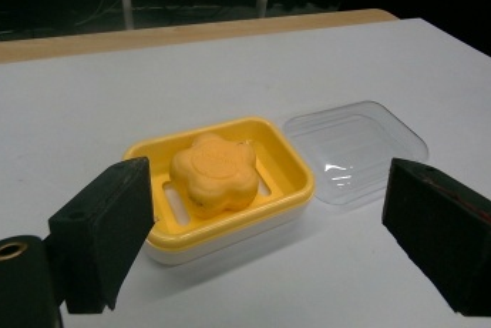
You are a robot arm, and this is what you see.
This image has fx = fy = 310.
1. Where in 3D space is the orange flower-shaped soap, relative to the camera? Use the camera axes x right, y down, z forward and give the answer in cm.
[-1.6, 1.2, 20.7]
